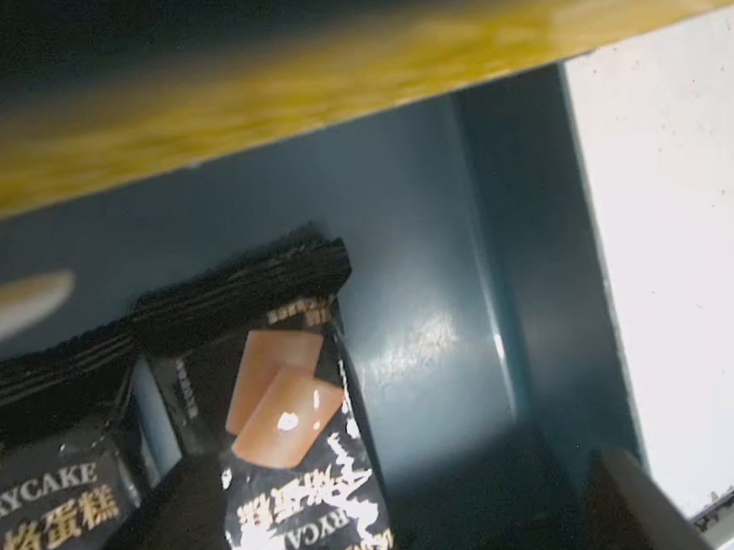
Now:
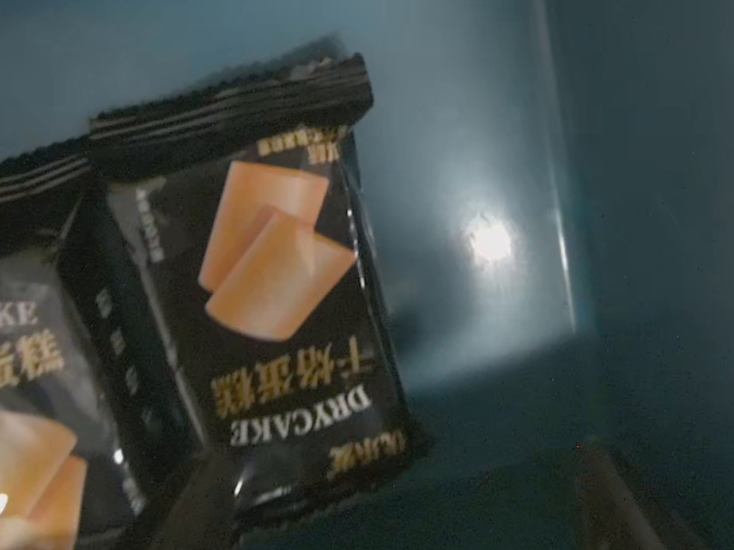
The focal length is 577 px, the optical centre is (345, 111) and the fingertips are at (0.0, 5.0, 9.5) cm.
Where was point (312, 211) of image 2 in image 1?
[312, 361]
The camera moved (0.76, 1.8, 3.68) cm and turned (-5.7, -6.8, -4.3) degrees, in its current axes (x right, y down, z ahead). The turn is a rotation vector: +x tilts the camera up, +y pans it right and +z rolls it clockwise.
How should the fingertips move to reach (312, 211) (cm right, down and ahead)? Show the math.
In image 1: (312, 361)
Lens distortion: small, but non-square pixels can throw off triangulation
Depth ≈ 13.6 cm
Right of the camera ≈ -0.8 cm
Down from the camera ≈ 2.2 cm
From the fingertips = (right, down, depth) - fingertips = (-0.8, 2.2, 13.6) - (0.0, 5.0, 9.5) = (-0.8, -2.8, 4.1) cm
Between the fingers? no
